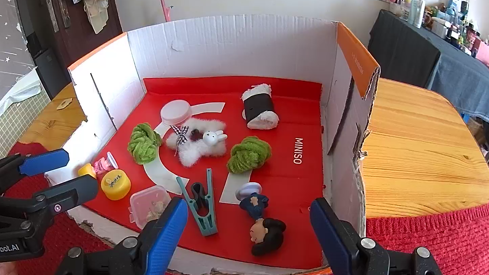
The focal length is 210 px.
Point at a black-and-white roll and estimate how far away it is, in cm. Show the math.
Pixel: (259, 108)
Endpoints: (242, 112), (273, 104)
Size in pixels = √((273 − 242)² + (112 − 104)²) = 32 px
Real size ≈ 3.3 cm
Distance = focal length × real size ÷ size in pixels = 210 × 3.3 ÷ 32 = 21.7 cm
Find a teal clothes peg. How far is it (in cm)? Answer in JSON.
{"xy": [200, 201], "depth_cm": 15.1}
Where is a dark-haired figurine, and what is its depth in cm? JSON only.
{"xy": [268, 231], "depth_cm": 12.1}
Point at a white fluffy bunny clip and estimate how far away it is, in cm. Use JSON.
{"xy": [198, 142], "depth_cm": 18.7}
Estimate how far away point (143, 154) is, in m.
0.18
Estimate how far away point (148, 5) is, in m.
1.01
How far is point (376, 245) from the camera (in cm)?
6.6
